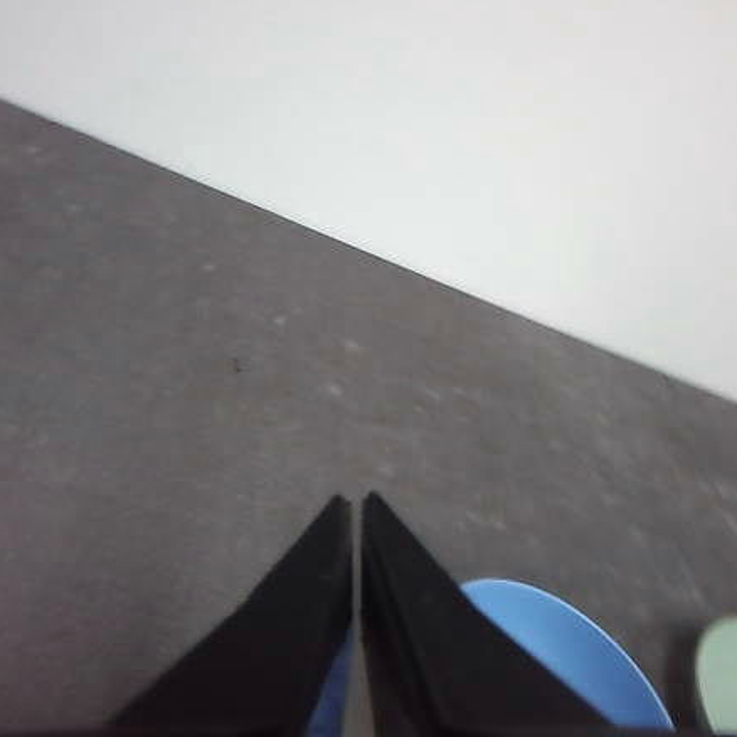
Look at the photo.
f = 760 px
<question>State the lateral offset of the blue bowl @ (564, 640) with respect to the gripper tips. (Unit: cm) Digits only. Count right as positive.</question>
<answer>10.7</answer>
<question>Which way, up or down in its own camera frame, should the end effector shift to point directly at the blue bowl?</question>
<answer>down</answer>
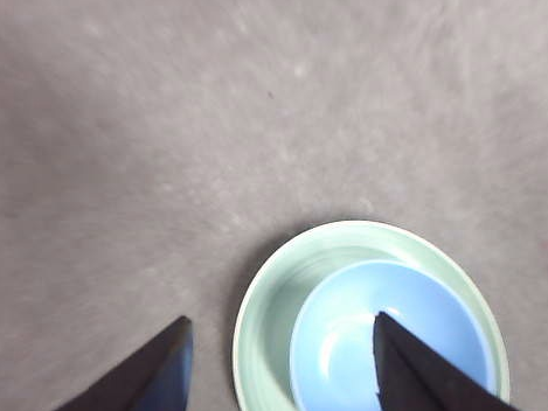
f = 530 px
<question>State the lateral offset of the blue bowl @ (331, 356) with respect to the gripper tips. (Unit: cm) Digits only. Use signs: + is right.</question>
<answer>3.3</answer>
<question>Which way, up or down in its own camera frame, should the end effector shift to point directly at the blue bowl?</question>
<answer>down</answer>
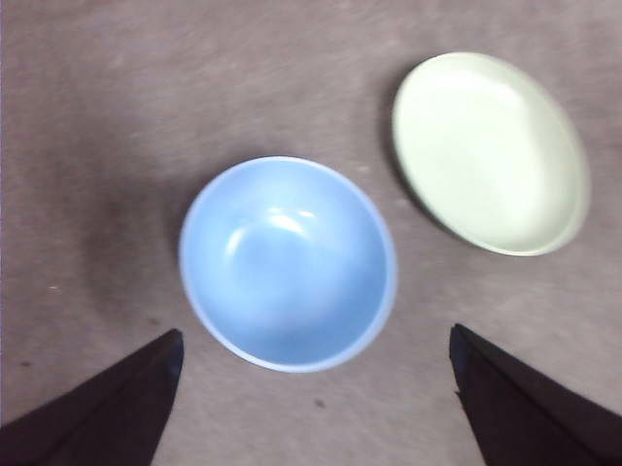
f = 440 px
<question>State the lateral offset of the green plate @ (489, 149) with respect to the gripper tips. (Unit: cm) Digits only. Positive means right.</question>
<answer>16.2</answer>
